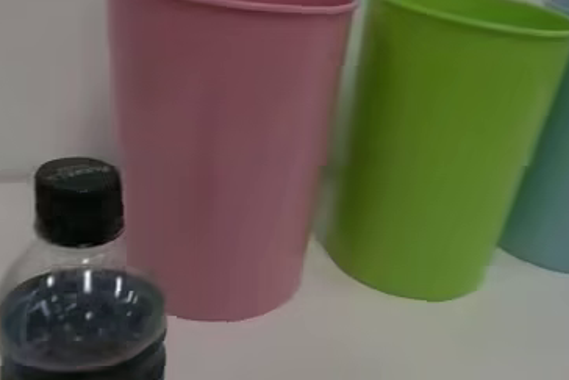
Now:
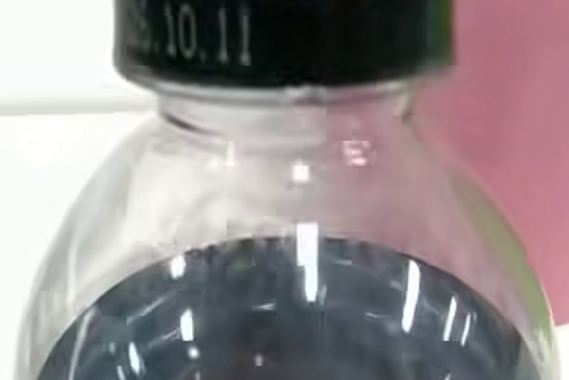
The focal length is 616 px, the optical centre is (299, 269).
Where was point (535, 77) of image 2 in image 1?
[219, 185]
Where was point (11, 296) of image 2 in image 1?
out of view
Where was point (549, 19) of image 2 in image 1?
[222, 159]
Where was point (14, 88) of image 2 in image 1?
out of view
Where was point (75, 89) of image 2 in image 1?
out of view
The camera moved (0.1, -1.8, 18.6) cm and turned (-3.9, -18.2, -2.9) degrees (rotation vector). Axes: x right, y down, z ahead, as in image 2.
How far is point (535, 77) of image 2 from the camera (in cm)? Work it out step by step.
In image 1: (219, 185)
Lens distortion: small
With the camera's turn undone = (219, 185) rotated by (3.9, 18.2, 2.9) degrees = (422, 141)
Parallax in x = 422 - 535 = -113 px
Pixels from centre = 422 - 299 = 123 px
Depth = (focal length * move right - pixels from centre * move ahead) / parallax = (616 * 0.1 - 123 * 18.6) / (-113) = (61.6 - 2287.8) / (-113) = -2226.2 / (-113) = 19.7 cm
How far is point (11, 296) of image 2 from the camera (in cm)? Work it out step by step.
In image 1: out of view, so can't triangulate
Estimated depth ≈ 28.2 cm
